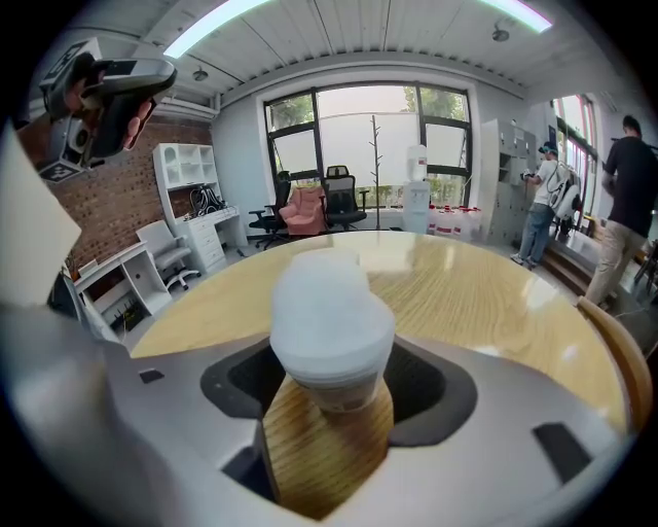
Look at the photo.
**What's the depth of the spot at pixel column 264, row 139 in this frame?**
Close to 221.3 centimeters.

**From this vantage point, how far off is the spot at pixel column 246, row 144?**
Maybe 215.4 centimeters.

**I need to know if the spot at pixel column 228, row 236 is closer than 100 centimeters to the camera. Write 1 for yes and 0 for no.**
0

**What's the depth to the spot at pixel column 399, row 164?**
It's roughly 224.9 centimeters from the lens.

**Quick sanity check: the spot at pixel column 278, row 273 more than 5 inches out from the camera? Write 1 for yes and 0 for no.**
1

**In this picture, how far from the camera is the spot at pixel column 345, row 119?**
About 204.7 centimeters from the camera.

